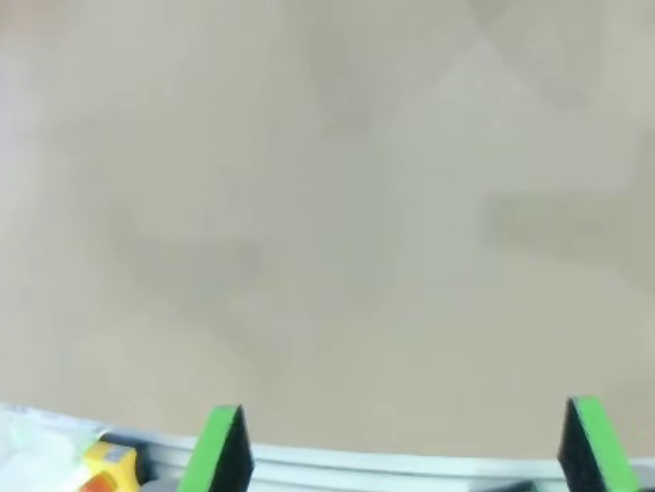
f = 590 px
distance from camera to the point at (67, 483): 0.72 m
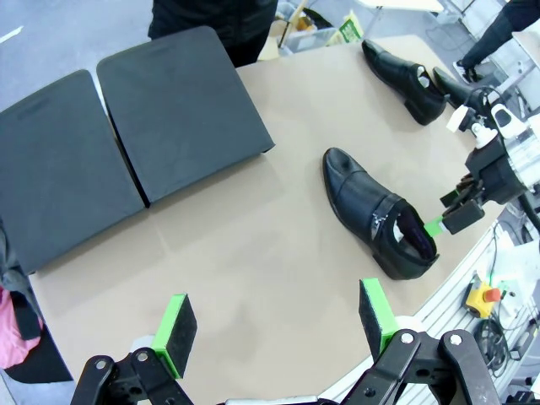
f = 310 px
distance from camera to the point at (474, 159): 0.35 m
